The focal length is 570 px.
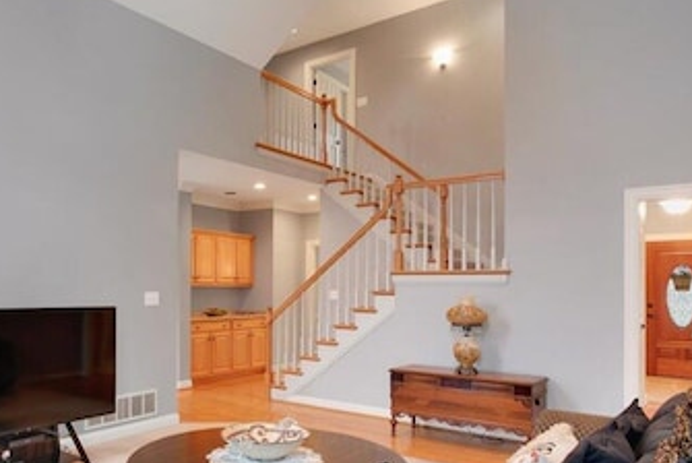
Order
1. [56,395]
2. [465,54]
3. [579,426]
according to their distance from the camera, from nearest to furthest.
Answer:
[579,426]
[56,395]
[465,54]

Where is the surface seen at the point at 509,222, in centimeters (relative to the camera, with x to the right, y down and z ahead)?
(138, -5, 538)

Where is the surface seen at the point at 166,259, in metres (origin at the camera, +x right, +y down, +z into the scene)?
(-1.69, 0.26, 5.08)

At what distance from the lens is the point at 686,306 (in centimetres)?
878

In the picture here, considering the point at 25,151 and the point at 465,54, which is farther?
the point at 465,54

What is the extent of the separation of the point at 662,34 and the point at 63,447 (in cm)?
555

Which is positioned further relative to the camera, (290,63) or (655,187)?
(290,63)

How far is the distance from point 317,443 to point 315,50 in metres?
7.31

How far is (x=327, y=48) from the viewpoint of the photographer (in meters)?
8.98

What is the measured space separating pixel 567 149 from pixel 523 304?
4.39 ft

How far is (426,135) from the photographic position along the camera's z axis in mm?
8051

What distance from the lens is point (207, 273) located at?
7875mm

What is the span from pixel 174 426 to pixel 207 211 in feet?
13.2

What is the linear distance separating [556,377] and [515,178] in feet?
5.69

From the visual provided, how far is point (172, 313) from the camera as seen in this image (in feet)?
16.8

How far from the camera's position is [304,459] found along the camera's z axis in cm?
247

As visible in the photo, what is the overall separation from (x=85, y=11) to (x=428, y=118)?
475 cm

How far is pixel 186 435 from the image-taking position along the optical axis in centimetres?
298

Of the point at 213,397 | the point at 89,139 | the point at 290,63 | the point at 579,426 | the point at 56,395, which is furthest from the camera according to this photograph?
the point at 290,63

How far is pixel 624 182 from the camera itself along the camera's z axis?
16.3ft

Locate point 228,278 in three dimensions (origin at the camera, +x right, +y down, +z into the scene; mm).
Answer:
(-1787, 702, 8247)

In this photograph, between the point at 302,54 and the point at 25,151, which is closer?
the point at 25,151

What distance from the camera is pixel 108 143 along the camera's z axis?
4592 mm
